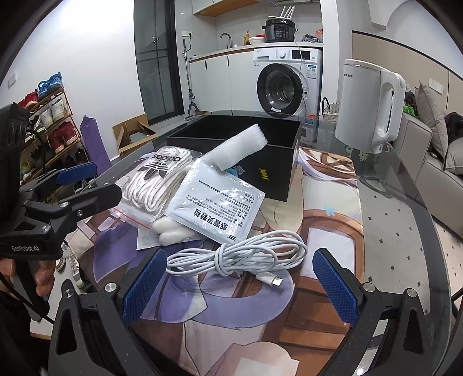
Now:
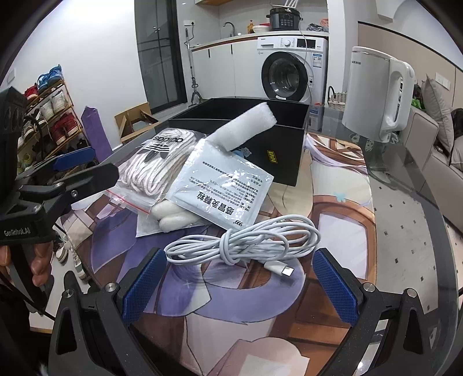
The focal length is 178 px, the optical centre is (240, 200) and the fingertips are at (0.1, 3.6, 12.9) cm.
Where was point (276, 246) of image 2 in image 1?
[267, 259]
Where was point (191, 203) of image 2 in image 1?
[188, 219]
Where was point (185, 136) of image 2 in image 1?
[182, 154]
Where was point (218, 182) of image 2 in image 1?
[213, 200]
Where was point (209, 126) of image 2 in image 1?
[204, 145]
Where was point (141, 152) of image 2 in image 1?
[141, 170]
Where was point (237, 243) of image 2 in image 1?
[230, 257]
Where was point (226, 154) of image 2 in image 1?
[220, 173]
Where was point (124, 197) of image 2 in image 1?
[125, 212]
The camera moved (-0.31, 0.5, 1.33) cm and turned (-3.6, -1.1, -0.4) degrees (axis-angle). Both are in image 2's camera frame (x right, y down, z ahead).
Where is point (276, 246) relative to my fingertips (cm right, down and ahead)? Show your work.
In image 1: (267, 259)
Lens distortion: small
With the camera's turn undone = (267, 259) rotated by (3.6, 1.1, 0.4) degrees = (270, 247)
Disparity in x = 270 - 276 = -6 px, too small to triangulate
Estimated depth ≈ 13.4 cm
Right of the camera ≈ 2.9 cm
Down from the camera ≈ 3.6 cm
Offset = (right, down, depth) - fingertips = (2.9, 3.6, 13.4) - (0.1, 3.6, 12.9) = (2.8, 0.0, 0.5) cm
Between the fingers? maybe
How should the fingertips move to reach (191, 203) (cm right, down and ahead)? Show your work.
In image 1: (188, 219)
Lens distortion: small
With the camera's turn undone = (188, 219) rotated by (3.6, 1.1, 0.4) degrees = (192, 207)
Disparity in y = 207 - 203 = 4 px, too small to triangulate
Estimated depth ≈ 15.3 cm
Right of the camera = (x - centre x) * depth / focal length = (191 - 240) * 15.3 / 178 = -4.2 cm
Down from the camera = (y - centre y) * depth / focal length = (203 - 200) * 15.3 / 178 = 0.3 cm
Offset = (right, down, depth) - fingertips = (-4.2, 0.3, 15.3) - (0.1, 3.6, 12.9) = (-4.3, -3.3, 2.4) cm
Between the fingers? no
